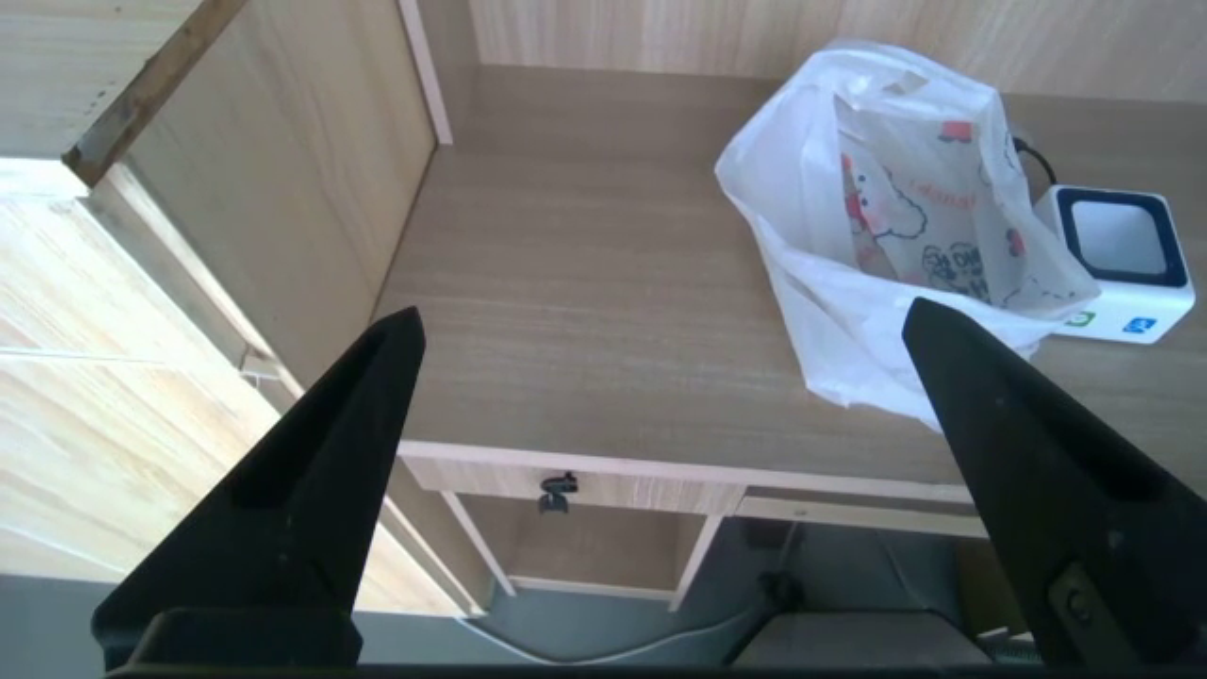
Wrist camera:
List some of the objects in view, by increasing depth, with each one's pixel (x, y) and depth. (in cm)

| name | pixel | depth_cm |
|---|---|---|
| wooden cabinet | [204, 204] | 30.0 |
| white payment speaker box | [1128, 242] | 47.3 |
| white plastic bag | [876, 180] | 57.0 |

